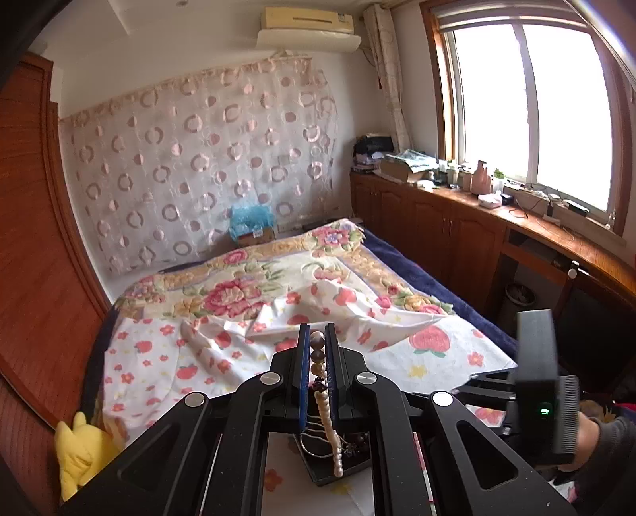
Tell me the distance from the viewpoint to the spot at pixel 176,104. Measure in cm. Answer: 128.5 cm
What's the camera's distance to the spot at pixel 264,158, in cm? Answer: 180.0 cm
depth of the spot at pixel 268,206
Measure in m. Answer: 2.007 m
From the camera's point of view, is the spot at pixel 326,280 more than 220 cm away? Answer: no
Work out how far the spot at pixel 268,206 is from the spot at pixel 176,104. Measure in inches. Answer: 46.8 in
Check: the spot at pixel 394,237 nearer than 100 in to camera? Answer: yes
